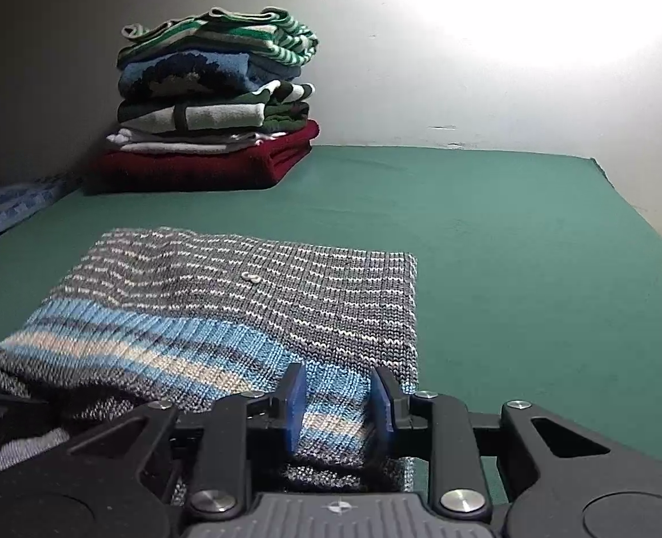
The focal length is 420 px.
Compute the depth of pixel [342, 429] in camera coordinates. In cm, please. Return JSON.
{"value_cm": 12.9}

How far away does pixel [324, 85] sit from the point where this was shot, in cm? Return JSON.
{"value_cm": 64.1}

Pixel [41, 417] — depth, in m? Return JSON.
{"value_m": 0.154}

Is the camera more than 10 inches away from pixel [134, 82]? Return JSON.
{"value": true}

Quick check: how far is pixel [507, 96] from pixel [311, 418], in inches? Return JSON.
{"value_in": 24.6}

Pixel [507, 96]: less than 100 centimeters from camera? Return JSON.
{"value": true}

